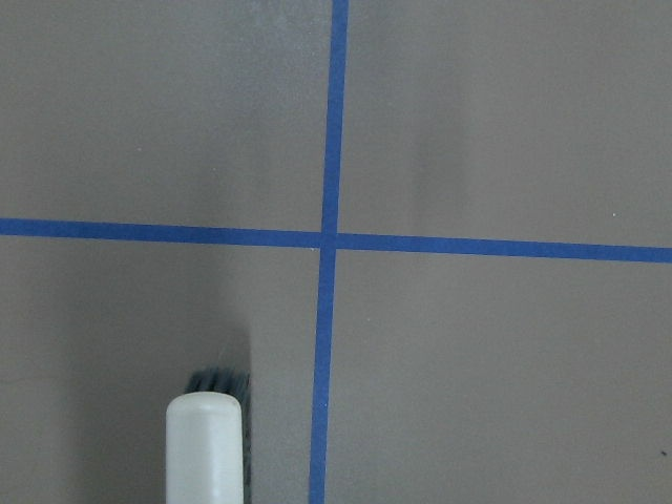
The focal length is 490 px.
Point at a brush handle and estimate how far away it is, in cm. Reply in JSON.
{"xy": [204, 424], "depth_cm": 24.3}
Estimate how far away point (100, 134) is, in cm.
28.8
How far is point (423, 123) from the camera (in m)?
0.30
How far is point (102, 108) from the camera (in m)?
0.29
